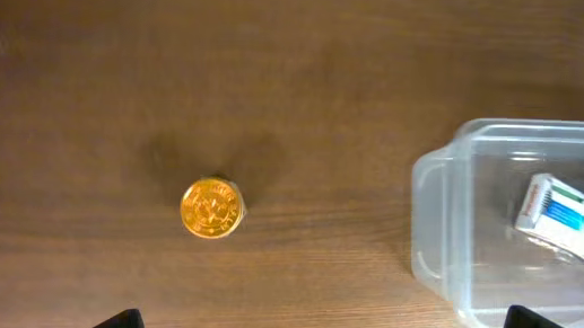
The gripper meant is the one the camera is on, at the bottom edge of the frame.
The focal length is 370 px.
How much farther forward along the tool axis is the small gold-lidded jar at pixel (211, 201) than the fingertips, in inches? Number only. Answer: 5.7
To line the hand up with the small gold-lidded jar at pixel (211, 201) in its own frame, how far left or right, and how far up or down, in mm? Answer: left by 76, then down by 37
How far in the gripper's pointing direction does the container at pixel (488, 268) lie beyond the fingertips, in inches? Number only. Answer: 7.7
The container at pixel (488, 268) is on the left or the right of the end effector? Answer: right
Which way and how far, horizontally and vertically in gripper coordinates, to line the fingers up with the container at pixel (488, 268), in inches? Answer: right by 5.7, then down by 5.1
